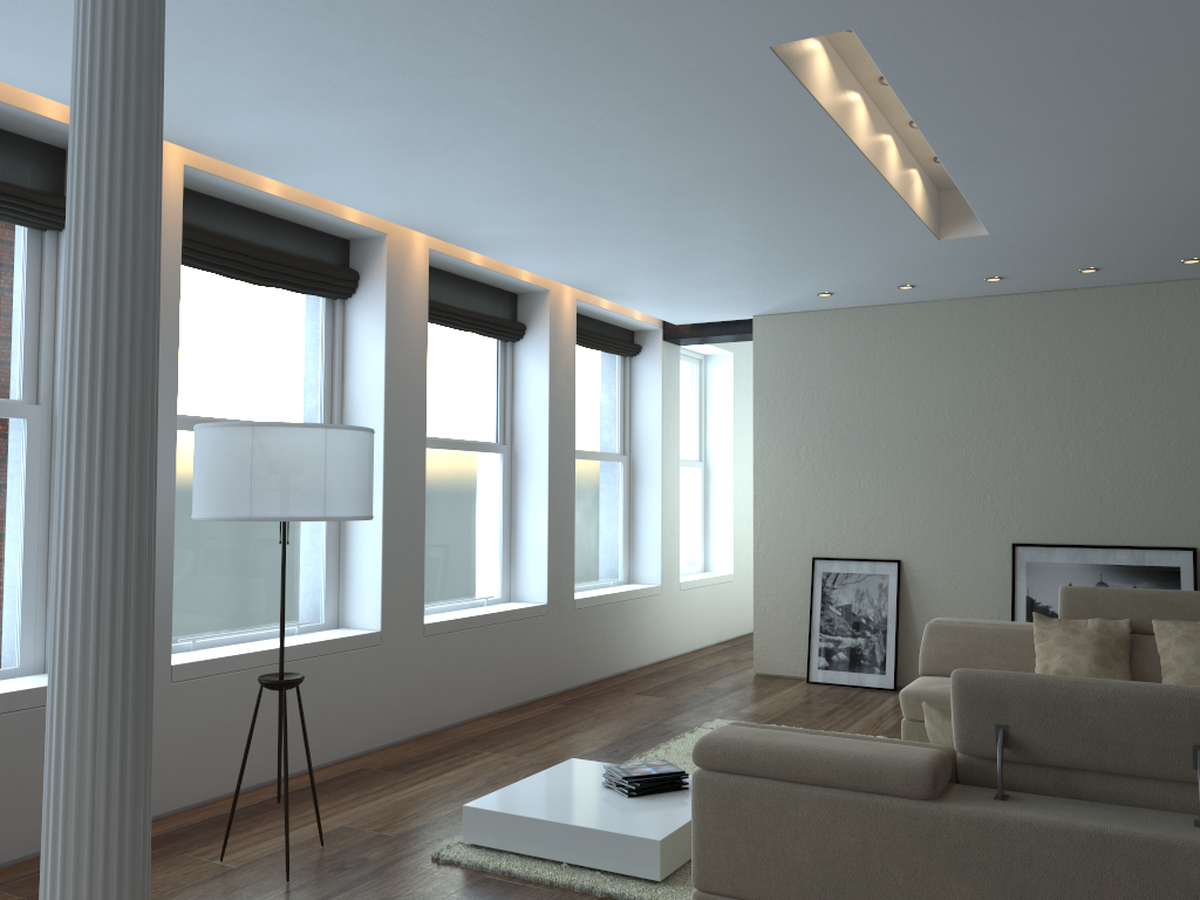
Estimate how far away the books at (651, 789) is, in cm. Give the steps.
Endpoints: (604, 786), (688, 785)
Actual size ≈ 36.8 cm
Size in the image = sqrt((688 - 604)^2 + (786 - 785)^2) = 84 px
Focal length ≈ 1040 px
Depth = focal length * actual size / size in the image = 1040 * 36.8 / 84 = 455.6 cm
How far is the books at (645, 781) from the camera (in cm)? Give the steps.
Endpoints: (604, 778), (687, 778)
Actual size ≈ 36.6 cm
Size in the image = 687 - 604 = 83 px
Depth = focal length * actual size / size in the image = 1040 * 36.6 / 83 = 458.6 cm
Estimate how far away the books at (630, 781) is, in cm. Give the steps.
Endpoints: (603, 777), (663, 782)
Actual size ≈ 26.6 cm
Size in the image = sqrt((663 - 603)^2 + (782 - 777)^2) = 60 px
Depth = focal length * actual size / size in the image = 1040 * 26.6 / 60 = 461.1 cm
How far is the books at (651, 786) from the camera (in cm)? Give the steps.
Endpoints: (604, 785), (688, 784)
Actual size ≈ 37.0 cm
Size in the image = sqrt((688 - 604)^2 + (785 - 784)^2) = 84 px
Depth = focal length * actual size / size in the image = 1040 * 37.0 / 84 = 458.1 cm
